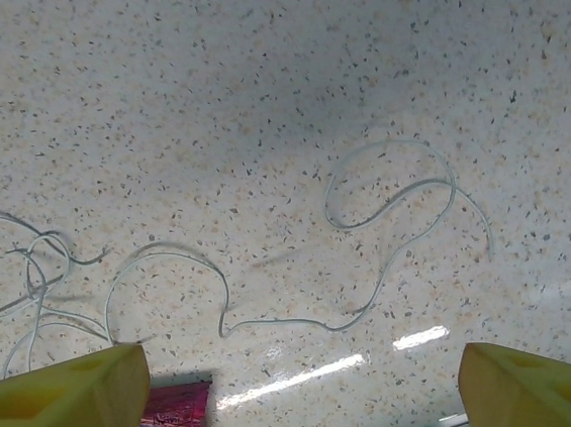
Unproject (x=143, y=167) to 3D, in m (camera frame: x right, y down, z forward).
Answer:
(-0.080, -0.026, 0.225)

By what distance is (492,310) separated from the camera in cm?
21.0

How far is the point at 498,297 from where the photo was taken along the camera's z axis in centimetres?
21.0

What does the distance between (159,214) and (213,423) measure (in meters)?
0.125

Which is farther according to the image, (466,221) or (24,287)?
(24,287)

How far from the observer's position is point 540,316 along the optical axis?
20.8 cm

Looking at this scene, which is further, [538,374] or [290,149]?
[290,149]

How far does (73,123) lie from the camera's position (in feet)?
0.747

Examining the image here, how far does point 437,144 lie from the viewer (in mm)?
209

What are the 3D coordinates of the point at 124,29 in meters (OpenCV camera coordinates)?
(-0.089, -0.102, 0.222)

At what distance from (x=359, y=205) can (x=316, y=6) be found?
109 mm

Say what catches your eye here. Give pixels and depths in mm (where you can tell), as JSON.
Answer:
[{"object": "pale cable", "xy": [281, 321]}, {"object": "sweet bag", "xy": [174, 415], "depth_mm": 207}, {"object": "table", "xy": [277, 73], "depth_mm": 216}]

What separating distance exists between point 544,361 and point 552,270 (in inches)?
6.28

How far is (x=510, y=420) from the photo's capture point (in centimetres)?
7.1

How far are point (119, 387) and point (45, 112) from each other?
0.203m

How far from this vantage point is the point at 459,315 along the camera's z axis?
21.2cm

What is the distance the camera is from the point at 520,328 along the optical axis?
0.209 metres
